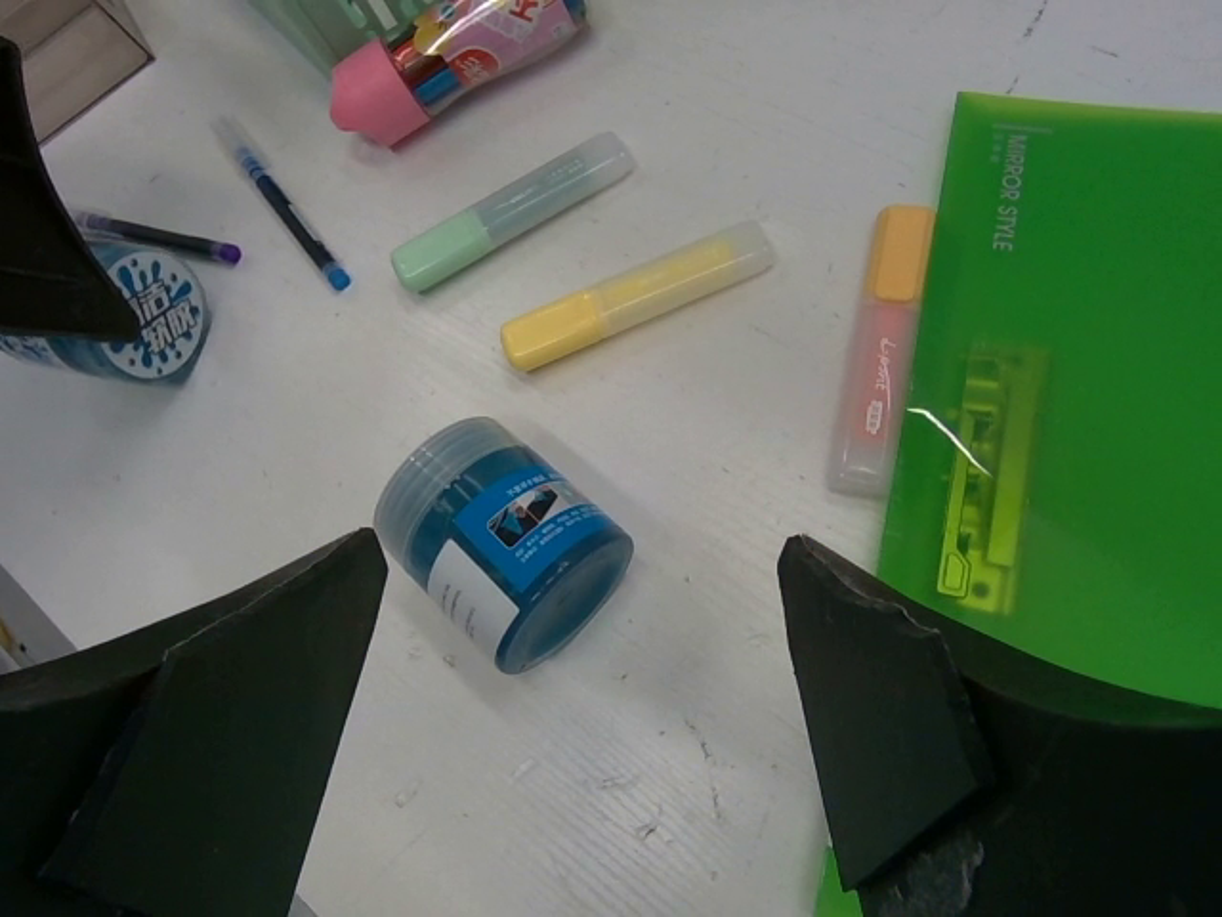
> To centre the green folder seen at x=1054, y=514 in a zoomed-in view, which direction should the image itself be dragged, right or left?
A: right B: left
B
> If y counts upward from the bottom of the image, does max(y of the green folder, y of the orange-yellow highlighter seen at x=732, y=256) equal the y of the green folder?
A: yes B: no
B
> Of the left or right border of the picture, which does the green folder sit away from?
A: left B: right
A
